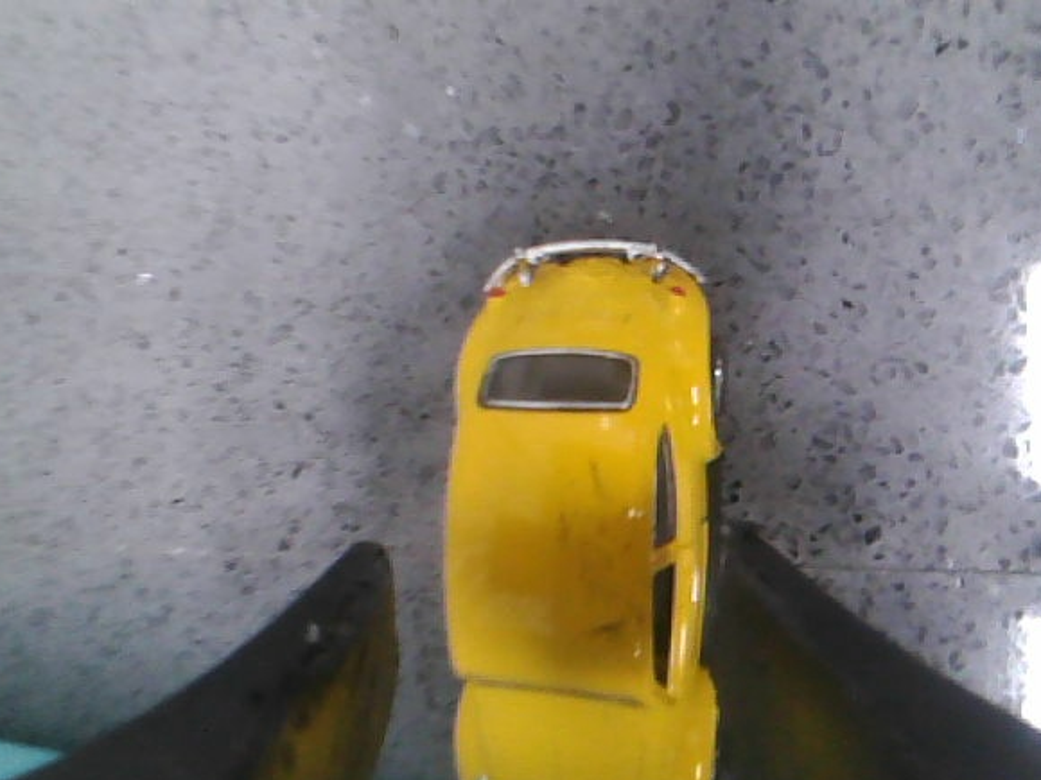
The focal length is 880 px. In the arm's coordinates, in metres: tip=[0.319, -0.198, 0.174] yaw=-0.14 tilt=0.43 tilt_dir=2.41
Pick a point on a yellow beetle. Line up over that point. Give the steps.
Yellow beetle: pixel (582, 572)
Where the gripper would land: (558, 630)
Offset right in the image ~ 0.003 m
Offset up in the image ~ 0.008 m
Image right, in the arm's axes = (cos(yaw), sin(yaw)) = (cos(-0.14), sin(-0.14)) = (0.990, -0.140)
Image up, in the arm's axes = (-sin(yaw), cos(yaw)) = (0.140, 0.990)
Move = offset right * image right + offset up * image up = 0.003 * (0.990, -0.140) + 0.008 * (0.140, 0.990) = (0.004, 0.007) m
New position = tip + move = (0.319, -0.198) + (0.004, 0.007) = (0.323, -0.191) m
Length of the move = sqrt(0.004**2 + 0.007**2) = 0.008 m
Already lined up (within 0.02 m)? 0.008 < 0.02, so yes
